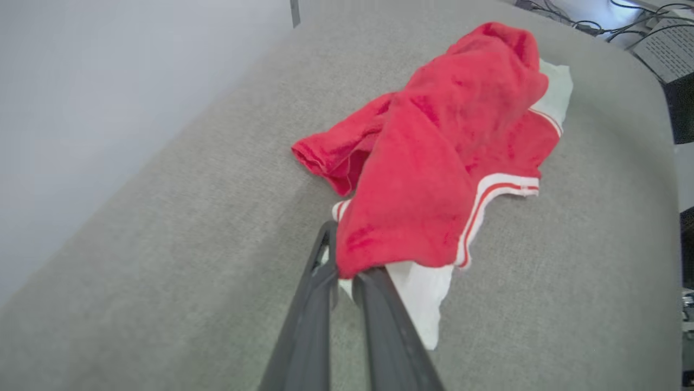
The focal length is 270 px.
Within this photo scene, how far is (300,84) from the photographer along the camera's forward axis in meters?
0.29

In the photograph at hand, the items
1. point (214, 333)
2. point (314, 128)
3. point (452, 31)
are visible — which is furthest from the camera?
point (452, 31)

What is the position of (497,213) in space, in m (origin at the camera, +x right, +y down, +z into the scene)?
(0.127, 0.021, 0.222)

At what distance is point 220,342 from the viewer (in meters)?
0.17

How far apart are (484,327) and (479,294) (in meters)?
0.02

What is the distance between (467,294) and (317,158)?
15.3 centimetres

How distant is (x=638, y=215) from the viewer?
0.807ft

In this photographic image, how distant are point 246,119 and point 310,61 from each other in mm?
110

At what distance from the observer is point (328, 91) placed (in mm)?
283

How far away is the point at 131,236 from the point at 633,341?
0.40 m

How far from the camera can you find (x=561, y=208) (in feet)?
0.76

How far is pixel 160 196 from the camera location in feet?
0.73

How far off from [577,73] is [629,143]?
0.11 m

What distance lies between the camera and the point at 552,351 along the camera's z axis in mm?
181

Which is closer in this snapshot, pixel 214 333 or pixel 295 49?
pixel 214 333

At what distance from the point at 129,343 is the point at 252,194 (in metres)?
0.13

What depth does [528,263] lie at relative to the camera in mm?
206

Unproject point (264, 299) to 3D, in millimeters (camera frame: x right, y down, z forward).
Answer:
(-55, 76, 183)

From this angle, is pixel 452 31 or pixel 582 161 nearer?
pixel 582 161

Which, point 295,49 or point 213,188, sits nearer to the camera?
point 213,188

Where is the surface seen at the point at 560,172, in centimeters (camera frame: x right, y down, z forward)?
(20.6, -1.5, 25.1)

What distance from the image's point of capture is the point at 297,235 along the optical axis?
20.5cm

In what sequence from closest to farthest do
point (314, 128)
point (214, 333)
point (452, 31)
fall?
point (214, 333), point (314, 128), point (452, 31)
